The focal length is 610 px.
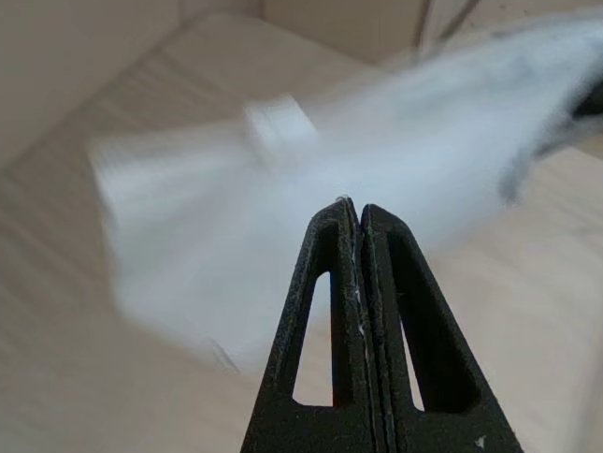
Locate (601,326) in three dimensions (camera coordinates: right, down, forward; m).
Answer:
(0.165, 0.055, 0.337)

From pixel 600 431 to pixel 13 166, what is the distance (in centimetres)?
101.7

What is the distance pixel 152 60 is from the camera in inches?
17.21

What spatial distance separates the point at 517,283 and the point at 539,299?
15 millimetres

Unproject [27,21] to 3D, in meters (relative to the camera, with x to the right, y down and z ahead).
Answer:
(-0.154, -0.115, 0.345)

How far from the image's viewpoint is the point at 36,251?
334mm

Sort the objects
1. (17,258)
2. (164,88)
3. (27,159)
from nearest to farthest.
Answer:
(17,258)
(27,159)
(164,88)

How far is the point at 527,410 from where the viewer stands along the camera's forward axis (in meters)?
0.305

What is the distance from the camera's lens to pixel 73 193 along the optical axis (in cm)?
36.0

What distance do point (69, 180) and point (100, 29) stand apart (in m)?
0.102

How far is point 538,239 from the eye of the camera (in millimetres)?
364

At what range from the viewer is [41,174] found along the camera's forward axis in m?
0.367

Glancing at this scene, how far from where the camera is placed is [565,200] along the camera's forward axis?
38.4cm

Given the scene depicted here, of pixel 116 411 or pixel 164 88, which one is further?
pixel 164 88

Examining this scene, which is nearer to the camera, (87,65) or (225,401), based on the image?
(225,401)

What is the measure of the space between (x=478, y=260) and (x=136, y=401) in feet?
0.663

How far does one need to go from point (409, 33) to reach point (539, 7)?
154.9 cm

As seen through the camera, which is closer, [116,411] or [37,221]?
[116,411]

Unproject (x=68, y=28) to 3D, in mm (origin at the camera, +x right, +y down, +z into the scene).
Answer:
(-141, -120, 371)

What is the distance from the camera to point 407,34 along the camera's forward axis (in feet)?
1.389

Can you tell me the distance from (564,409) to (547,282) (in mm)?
74

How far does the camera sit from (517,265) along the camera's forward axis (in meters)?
0.353

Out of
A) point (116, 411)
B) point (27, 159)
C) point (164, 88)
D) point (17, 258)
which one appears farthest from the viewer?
point (164, 88)
